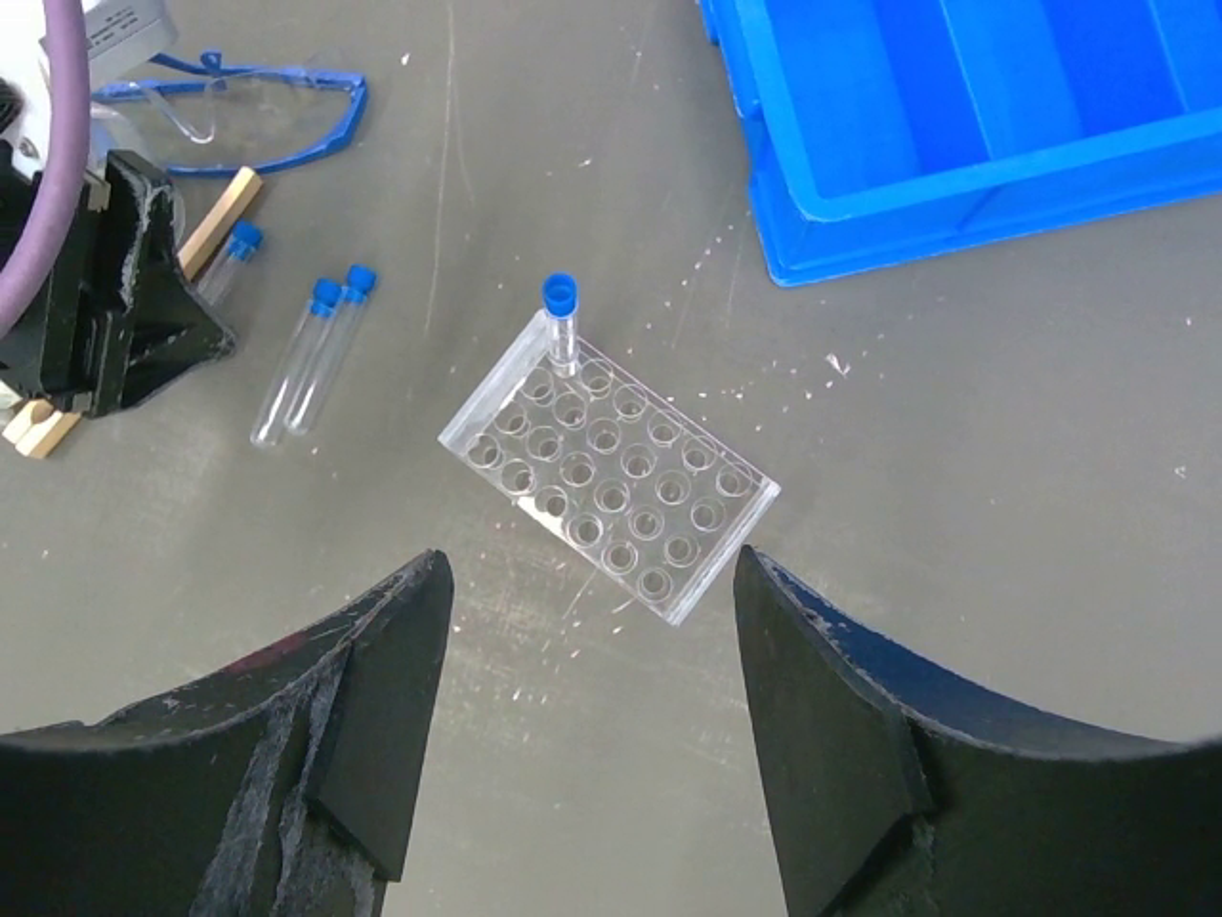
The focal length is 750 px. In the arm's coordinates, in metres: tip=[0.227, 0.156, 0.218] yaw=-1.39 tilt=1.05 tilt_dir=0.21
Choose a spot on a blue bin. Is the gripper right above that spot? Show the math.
Blue bin: at (919, 128)
Spot straight below the gripper: (619, 586)
Error right in the image ≈ 0.147 m
Error up in the image ≈ 0.218 m
Image right, in the arm's axes = (cos(yaw), sin(yaw)) = (cos(-1.39), sin(-1.39)) = (0.180, -0.984)
Image up, in the arm's axes = (-sin(yaw), cos(yaw)) = (0.984, 0.180)
Move = error right × image right + error up × image up = 0.147 × (0.180, -0.984) + 0.218 × (0.984, 0.180) = (0.241, -0.105) m
Goal = tip + move = (0.227, 0.156) + (0.241, -0.105) = (0.468, 0.051) m
Distance to move = √(0.241² + (-0.105)²) = 0.263 m
Lined up (within 0.02 m)? 0.263 ≥ 0.02, so no
